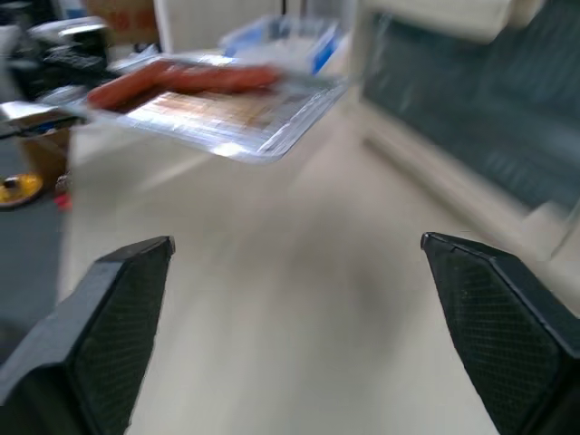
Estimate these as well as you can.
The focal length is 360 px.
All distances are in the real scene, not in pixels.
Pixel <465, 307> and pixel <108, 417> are 3.0 inches apart.
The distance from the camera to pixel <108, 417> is 2.5 inches.
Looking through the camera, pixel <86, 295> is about 2.5 inches away.
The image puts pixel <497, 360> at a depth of 2.7 inches.
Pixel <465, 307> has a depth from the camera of 3.1 inches.
